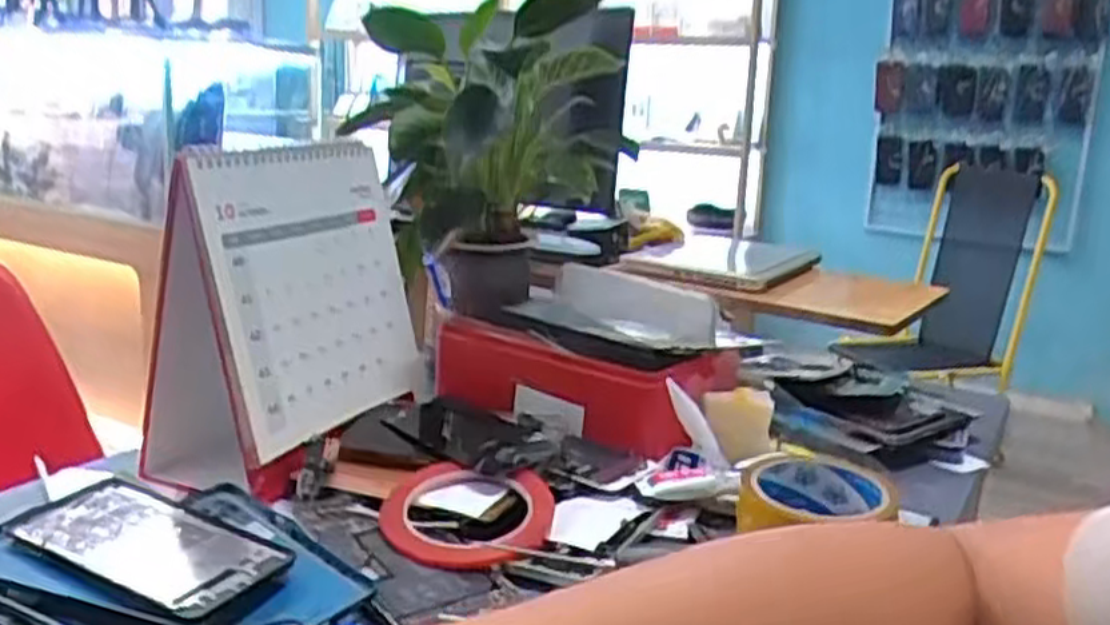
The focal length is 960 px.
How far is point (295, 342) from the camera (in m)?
0.681
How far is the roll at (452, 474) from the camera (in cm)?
61.1
